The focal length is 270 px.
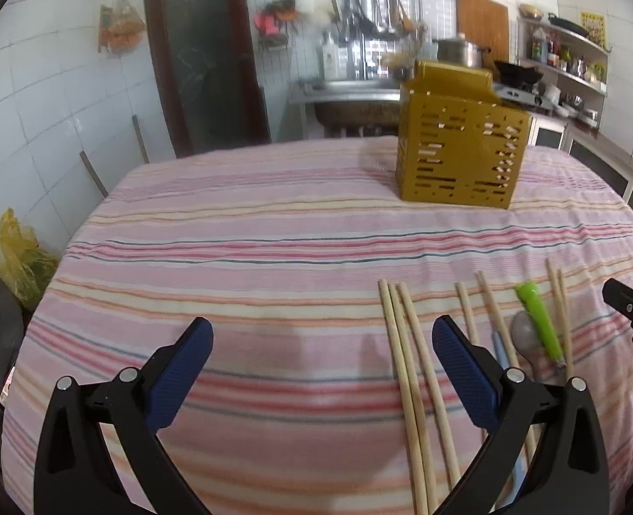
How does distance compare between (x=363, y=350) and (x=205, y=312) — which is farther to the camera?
(x=205, y=312)

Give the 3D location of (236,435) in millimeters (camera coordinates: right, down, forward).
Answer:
(-49, 110, 132)

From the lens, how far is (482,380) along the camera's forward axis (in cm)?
6.4

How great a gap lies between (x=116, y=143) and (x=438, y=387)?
1.757m

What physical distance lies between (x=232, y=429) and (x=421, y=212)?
26.6 centimetres

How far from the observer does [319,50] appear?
1126 millimetres

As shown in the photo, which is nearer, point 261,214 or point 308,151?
point 261,214

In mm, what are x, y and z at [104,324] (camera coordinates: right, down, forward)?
(-199, 66, 186)

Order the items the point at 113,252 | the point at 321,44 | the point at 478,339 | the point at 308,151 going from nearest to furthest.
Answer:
the point at 478,339 < the point at 113,252 < the point at 308,151 < the point at 321,44

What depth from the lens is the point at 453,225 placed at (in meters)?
0.252

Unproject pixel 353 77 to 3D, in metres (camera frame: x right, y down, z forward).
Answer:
(0.196, -0.974, 1.198)

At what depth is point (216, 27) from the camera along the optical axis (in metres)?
0.982

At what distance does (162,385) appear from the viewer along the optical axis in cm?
6.5

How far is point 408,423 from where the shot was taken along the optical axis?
0.129m

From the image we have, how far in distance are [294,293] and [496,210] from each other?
25.7 cm

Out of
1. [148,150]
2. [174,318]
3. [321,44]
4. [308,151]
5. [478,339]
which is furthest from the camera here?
[148,150]

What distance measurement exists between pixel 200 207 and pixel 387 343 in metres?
0.271

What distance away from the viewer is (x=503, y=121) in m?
0.206

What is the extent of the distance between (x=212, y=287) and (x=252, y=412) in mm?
115

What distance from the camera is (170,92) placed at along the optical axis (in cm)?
121.1

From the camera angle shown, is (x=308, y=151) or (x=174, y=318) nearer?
(x=174, y=318)

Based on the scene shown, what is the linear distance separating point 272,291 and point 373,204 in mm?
152

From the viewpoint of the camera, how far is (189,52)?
3.498 feet
